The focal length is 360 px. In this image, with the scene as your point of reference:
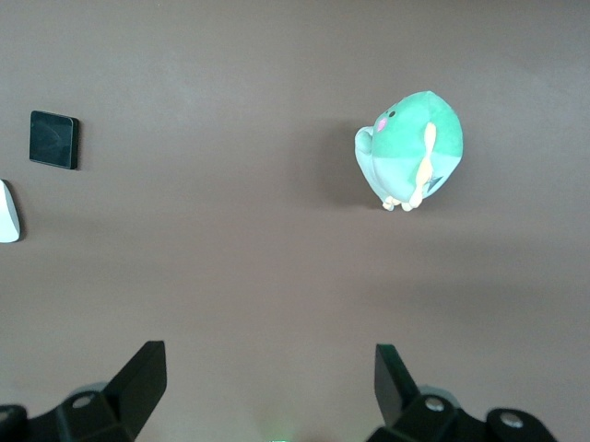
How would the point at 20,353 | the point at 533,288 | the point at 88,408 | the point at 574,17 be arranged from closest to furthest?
the point at 88,408, the point at 574,17, the point at 533,288, the point at 20,353

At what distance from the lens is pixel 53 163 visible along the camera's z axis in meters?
0.588

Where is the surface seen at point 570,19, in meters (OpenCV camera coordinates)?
(0.393, -0.292, 0.511)

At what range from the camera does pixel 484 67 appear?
1.743 feet

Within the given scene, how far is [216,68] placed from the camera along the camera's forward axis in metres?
0.556

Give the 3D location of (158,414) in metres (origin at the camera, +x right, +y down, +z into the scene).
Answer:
(-0.274, 0.379, 0.695)

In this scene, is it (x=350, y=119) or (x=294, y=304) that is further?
(x=294, y=304)

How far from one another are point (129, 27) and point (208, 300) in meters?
0.465

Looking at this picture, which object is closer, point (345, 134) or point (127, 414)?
point (127, 414)

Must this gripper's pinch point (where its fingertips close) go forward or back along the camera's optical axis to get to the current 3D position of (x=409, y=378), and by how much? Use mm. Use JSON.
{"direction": "back", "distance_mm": 43}

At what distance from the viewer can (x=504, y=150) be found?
0.553 m

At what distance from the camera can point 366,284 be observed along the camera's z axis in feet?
2.008

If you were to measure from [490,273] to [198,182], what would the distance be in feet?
1.680

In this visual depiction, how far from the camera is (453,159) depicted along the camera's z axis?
15.52 inches

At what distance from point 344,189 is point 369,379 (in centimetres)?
35.3

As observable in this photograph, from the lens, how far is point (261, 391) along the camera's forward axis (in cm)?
66.9

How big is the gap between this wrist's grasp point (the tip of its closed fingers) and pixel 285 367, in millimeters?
534

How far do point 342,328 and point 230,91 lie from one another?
44.1 cm

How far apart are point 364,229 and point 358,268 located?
6.8cm

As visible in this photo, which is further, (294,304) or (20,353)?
(20,353)

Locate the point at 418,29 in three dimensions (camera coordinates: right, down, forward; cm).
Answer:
(18.0, -28.7, 52.7)

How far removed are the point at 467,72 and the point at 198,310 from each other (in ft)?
1.943

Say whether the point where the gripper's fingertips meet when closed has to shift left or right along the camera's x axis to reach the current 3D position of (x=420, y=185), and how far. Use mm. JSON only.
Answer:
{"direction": "right", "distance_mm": 148}

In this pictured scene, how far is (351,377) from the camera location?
650 millimetres

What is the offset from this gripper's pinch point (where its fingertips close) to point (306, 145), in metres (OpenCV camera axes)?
(0.025, -0.182, 0.408)

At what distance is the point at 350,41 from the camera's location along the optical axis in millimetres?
536

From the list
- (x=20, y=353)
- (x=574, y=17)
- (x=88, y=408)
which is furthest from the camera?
(x=20, y=353)
